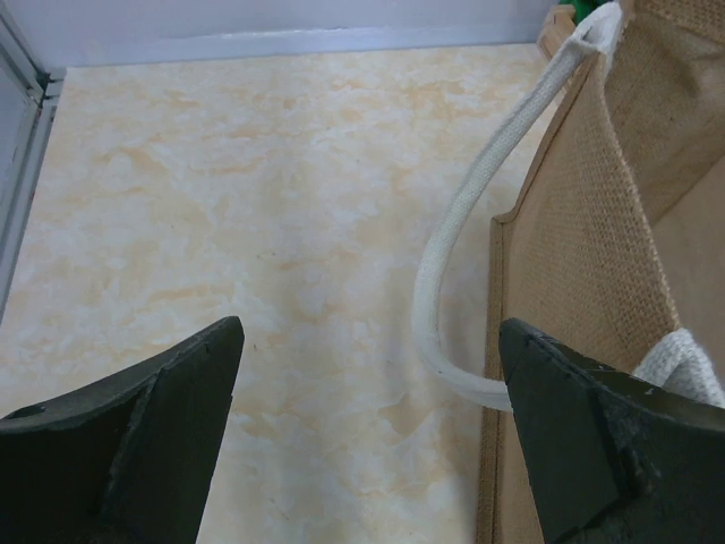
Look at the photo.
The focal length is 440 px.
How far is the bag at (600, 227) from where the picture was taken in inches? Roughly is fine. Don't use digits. Six inches
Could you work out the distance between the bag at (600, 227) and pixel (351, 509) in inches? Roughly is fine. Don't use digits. Ten inches
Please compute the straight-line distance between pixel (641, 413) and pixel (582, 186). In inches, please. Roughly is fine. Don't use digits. Five inches
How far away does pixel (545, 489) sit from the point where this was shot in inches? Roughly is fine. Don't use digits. Four inches
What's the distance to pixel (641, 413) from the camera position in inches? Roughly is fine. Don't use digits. Three inches
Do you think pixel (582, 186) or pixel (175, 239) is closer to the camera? Pixel (582, 186)
